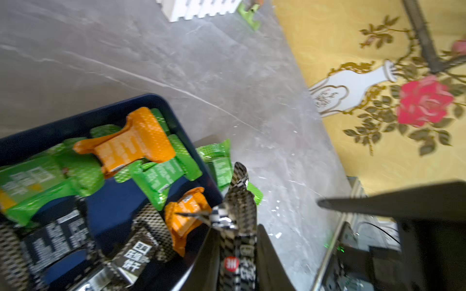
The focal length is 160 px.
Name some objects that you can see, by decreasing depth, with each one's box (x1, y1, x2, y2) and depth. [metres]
1. green snack packet: [212, 157, 233, 187], 0.275 m
2. green snack packet: [196, 139, 230, 163], 0.267 m
3. green snack packet: [168, 134, 202, 181], 0.238 m
4. orange snack packet: [165, 187, 212, 257], 0.232 m
5. green snack packet: [150, 108, 170, 136], 0.220 m
6. green snack packet: [128, 159, 184, 211], 0.211 m
7. orange snack packet: [73, 107, 176, 178], 0.199 m
8. green snack packet: [113, 166, 131, 183], 0.197 m
9. green snack packet: [90, 124, 122, 138], 0.197 m
10. dark blue tray: [0, 94, 222, 290], 0.193 m
11. green snack packet: [53, 138, 105, 197], 0.173 m

